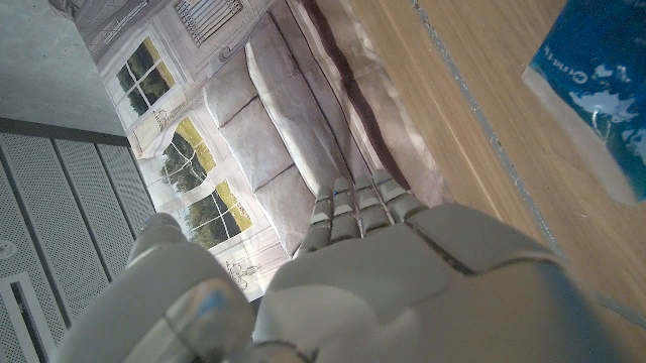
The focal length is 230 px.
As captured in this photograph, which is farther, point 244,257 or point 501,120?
point 244,257

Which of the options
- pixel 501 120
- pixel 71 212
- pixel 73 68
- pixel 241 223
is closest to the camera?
pixel 501 120

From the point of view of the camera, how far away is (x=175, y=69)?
722mm

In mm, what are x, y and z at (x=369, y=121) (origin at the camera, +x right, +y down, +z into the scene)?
(130, -151, 568)

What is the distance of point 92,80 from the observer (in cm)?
110.8

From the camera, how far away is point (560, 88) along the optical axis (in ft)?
0.516

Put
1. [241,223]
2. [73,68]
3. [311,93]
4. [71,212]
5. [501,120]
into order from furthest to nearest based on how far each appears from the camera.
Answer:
1. [71,212]
2. [73,68]
3. [241,223]
4. [311,93]
5. [501,120]

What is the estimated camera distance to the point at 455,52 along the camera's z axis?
0.883 feet

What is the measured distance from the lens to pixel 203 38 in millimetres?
698

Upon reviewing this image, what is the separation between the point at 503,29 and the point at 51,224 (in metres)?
1.647

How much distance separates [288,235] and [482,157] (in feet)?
1.463

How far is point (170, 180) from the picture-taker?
749 millimetres

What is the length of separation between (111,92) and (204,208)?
1.650 ft

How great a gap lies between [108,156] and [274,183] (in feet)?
4.750

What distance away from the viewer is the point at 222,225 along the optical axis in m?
0.713

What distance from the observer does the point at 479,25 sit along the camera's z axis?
0.709 ft

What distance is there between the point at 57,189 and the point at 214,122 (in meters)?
1.130

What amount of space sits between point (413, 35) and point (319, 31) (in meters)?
0.305

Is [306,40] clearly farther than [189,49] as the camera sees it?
No

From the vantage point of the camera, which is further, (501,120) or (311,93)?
(311,93)

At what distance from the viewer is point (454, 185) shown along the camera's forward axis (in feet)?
1.575

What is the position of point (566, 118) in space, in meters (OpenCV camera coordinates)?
(0.179, -0.045, 0.163)

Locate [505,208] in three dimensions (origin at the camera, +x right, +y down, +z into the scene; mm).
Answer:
(274, 29, 331)
